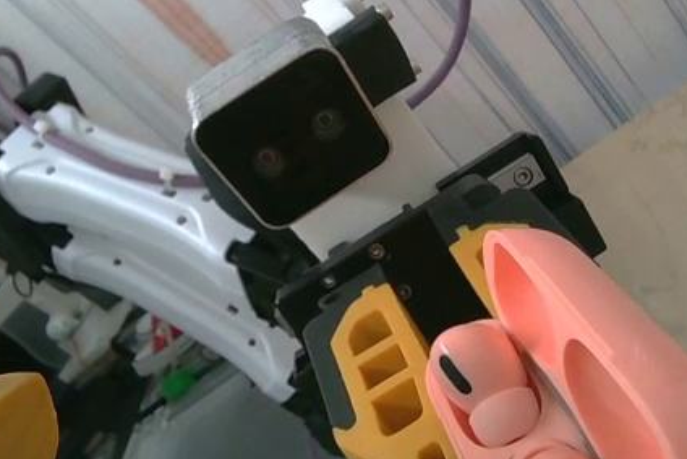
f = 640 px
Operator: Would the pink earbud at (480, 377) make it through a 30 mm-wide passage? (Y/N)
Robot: Y
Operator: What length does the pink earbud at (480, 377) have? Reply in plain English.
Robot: That's around 20 mm.
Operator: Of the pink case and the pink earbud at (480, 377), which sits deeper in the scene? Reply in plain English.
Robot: Looks like the pink earbud.
